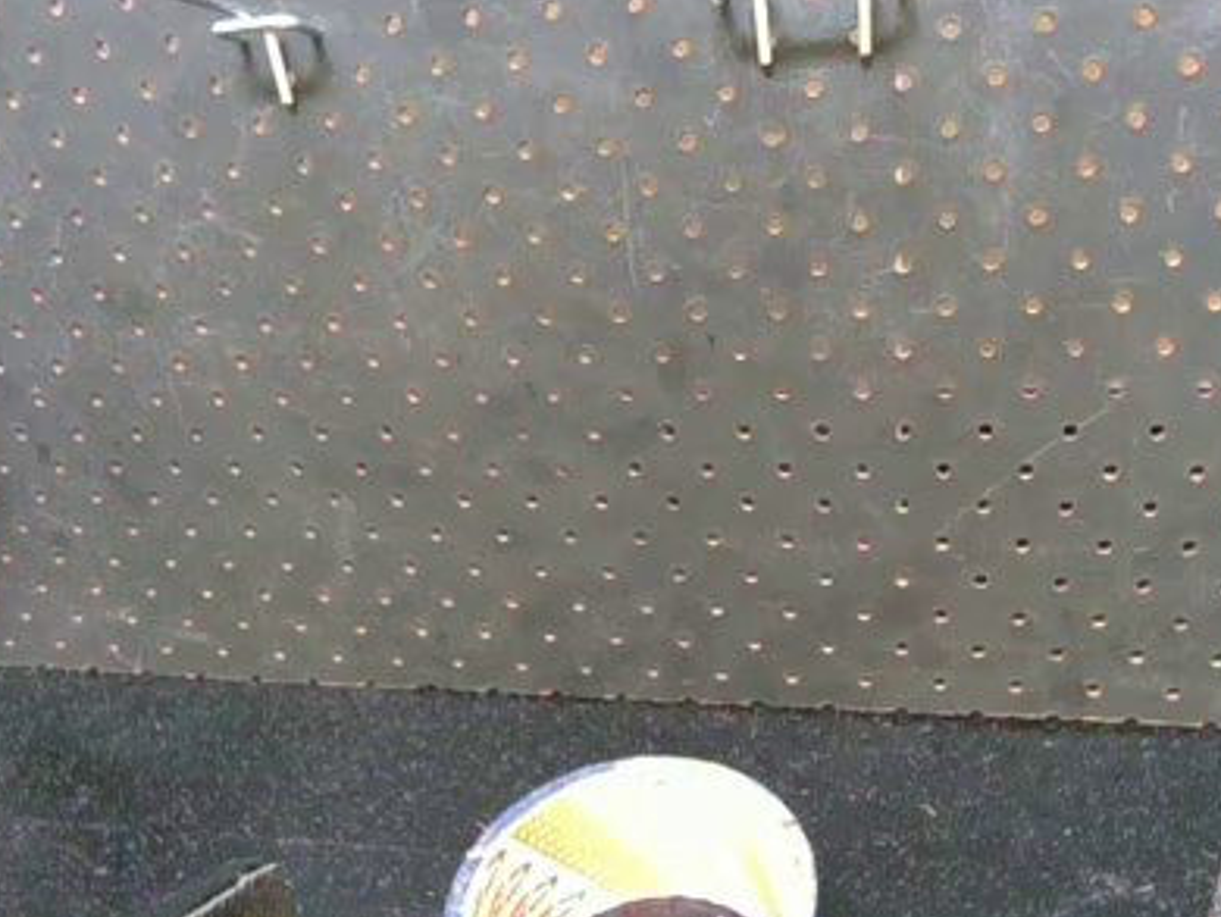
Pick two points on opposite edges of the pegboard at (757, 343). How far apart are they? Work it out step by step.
Actual size ~ 20.8 cm
Edges: (757, 70), (757, 699)
Size in pixels = 699 - 70 = 629 px
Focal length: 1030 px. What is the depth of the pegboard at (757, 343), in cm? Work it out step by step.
Distance = focal length * actual size / size in pixels = 1030 * 20.8 / 629 = 34.1 cm
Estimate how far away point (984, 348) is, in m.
0.317
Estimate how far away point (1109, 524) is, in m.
0.329
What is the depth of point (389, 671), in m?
0.401
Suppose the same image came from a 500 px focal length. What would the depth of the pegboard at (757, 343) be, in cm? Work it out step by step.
Distance = focal length * actual size / size in pixels = 500 * 20.8 / 629 = 16.5 cm
